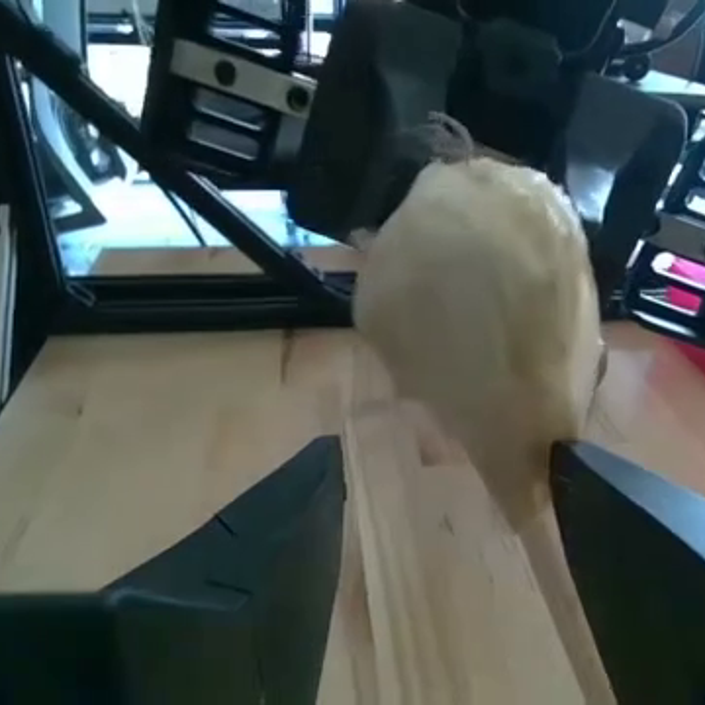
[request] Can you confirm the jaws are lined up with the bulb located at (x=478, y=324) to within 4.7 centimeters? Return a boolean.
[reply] True
